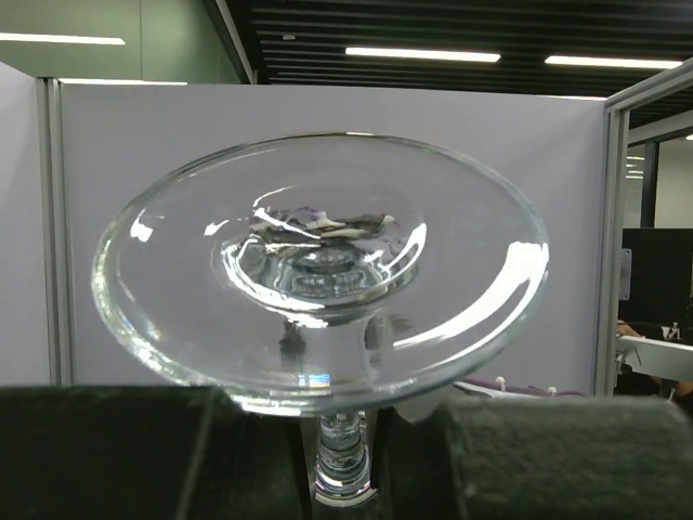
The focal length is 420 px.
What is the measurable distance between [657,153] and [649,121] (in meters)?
0.402

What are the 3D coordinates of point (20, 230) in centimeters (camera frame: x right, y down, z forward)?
(-53.0, -5.4, 67.5)

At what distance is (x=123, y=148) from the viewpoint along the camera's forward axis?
2.373 feet

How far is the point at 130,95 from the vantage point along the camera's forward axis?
71.5 cm

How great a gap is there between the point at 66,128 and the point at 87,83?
8.3 centimetres

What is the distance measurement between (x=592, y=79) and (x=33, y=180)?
12.718 ft

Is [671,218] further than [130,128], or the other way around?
[671,218]

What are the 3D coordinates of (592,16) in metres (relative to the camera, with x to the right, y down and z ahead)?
(1.478, -1.491, 2.521)

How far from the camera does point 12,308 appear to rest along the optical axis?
0.666 metres

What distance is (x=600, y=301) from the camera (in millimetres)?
825

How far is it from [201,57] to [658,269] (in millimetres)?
2160

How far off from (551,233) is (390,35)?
2.380 meters

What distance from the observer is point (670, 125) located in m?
3.840

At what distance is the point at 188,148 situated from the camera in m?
0.731

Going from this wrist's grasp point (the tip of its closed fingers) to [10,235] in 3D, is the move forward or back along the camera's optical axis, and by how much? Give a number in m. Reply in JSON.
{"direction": "forward", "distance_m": 0.510}

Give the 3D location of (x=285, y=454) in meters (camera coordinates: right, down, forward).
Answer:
(-0.010, 0.030, 0.066)

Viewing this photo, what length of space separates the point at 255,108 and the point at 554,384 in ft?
2.531

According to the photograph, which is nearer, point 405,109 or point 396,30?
point 405,109

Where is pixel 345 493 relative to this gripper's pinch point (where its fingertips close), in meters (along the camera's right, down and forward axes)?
(0.001, 0.027, -0.064)

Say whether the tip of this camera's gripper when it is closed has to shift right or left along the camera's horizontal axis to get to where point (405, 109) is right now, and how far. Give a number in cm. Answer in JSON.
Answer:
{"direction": "right", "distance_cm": 10.4}

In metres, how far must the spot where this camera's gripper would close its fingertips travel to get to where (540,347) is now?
0.790

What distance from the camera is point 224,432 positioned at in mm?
44

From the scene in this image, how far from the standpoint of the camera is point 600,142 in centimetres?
79.8

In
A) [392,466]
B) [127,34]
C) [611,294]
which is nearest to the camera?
[392,466]

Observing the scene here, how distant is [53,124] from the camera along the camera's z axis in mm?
705

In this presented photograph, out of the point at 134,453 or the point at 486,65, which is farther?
the point at 486,65

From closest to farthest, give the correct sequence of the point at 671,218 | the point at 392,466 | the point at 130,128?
the point at 392,466 < the point at 130,128 < the point at 671,218
